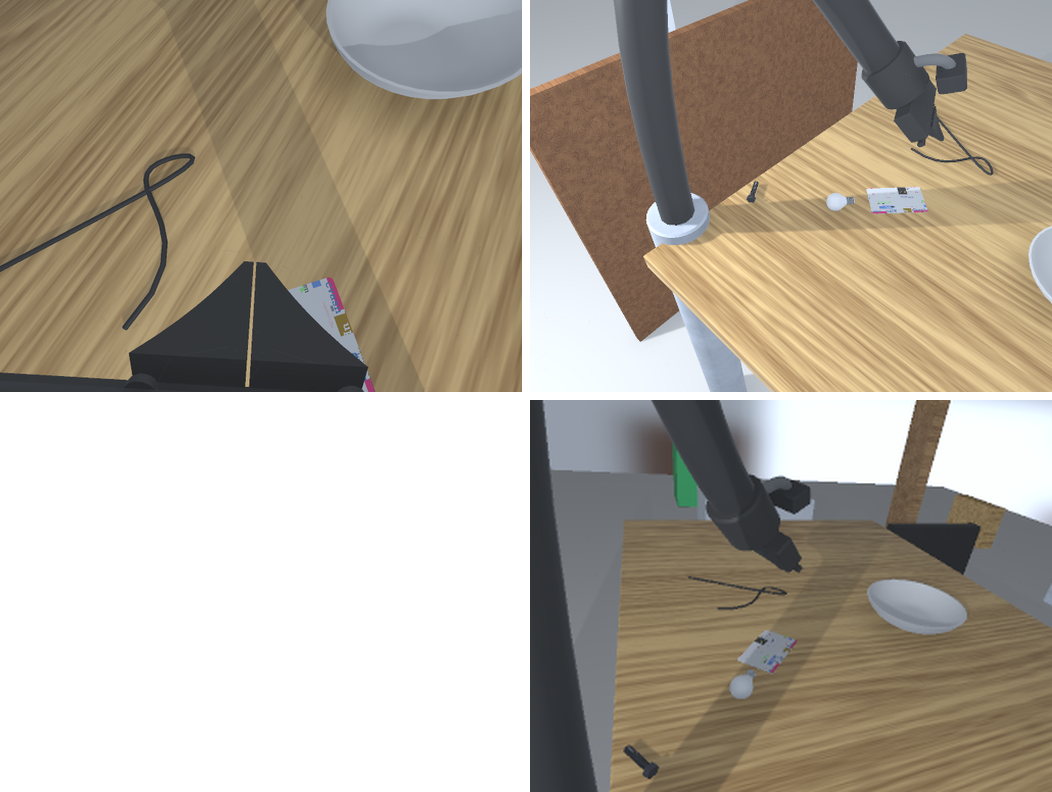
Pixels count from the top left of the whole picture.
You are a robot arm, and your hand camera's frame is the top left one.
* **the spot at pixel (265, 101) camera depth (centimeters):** 24.6
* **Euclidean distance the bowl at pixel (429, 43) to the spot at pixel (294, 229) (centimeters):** 21.9
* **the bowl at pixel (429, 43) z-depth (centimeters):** 25.1
